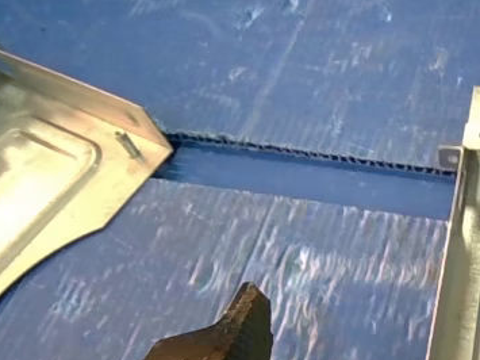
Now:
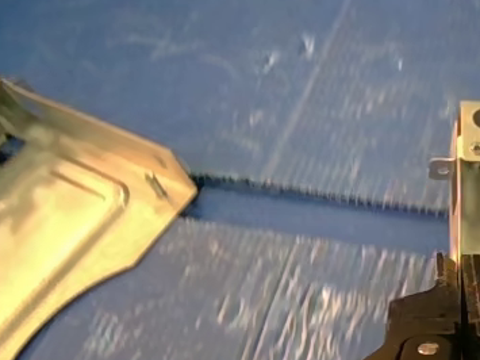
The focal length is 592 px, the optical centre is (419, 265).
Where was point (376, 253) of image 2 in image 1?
[358, 213]
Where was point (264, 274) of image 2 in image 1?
[239, 235]
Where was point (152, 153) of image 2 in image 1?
[124, 112]
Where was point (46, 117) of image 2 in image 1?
[18, 76]
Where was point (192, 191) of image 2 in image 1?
[167, 150]
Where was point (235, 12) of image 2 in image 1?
out of view
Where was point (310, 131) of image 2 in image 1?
[292, 87]
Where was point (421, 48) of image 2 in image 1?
out of view
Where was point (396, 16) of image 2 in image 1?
out of view
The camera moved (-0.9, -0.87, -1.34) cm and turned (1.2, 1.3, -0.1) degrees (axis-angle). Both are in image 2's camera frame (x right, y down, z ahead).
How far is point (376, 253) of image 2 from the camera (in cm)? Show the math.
Match in image 1: (358, 213)
Lens distortion: small
Corrected for the turn = (358, 213) rotated by (-1.2, -1.3, 0.1) degrees = (345, 225)
Disparity in x = 345 - 376 = -31 px
Pixels from centre = 345 - 419 = -74 px
Depth = (focal length * move right - pixels from centre * move ahead) / disparity = (592 * (-0.9) - (-74) * (-1.34)) / (-31) = (-532.8 - 99.16) / (-31) = -631.96 / (-31) = 20.4 cm
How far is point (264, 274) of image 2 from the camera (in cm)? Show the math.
Match in image 1: (239, 235)
Lens distortion: small
Corrected for the turn = (239, 235) rotated by (-1.2, -1.3, 0.1) degrees = (224, 247)
Disparity in x = 224 - 264 = -40 px
Pixels from centre = 224 - 419 = -195 px
Depth = (focal length * move right - pixels from centre * move ahead) / disparity = (592 * (-0.9) - (-195) * (-1.34)) / (-40) = (-532.8 - 261.3) / (-40) = -794.1 / (-40) = 19.9 cm
